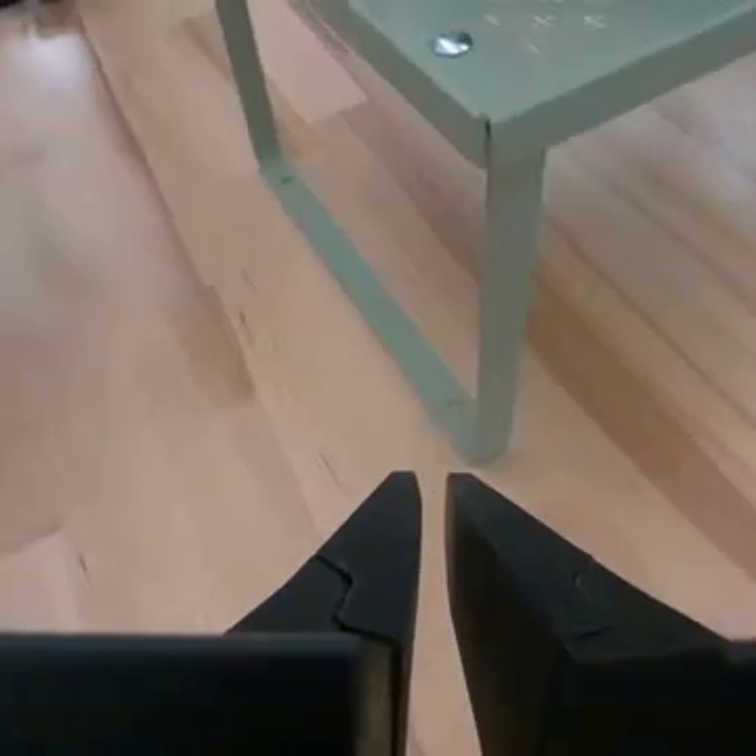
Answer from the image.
- Follow the gripper's pointing line: does it get within 0.05 meters of the pale-green perforated stand at (565, 61)? Return a boolean.
- false
- How far past the fingertips, in the pointing direction, is the pale-green perforated stand at (565, 61)? (Unit: metres)
- approximately 0.062 meters
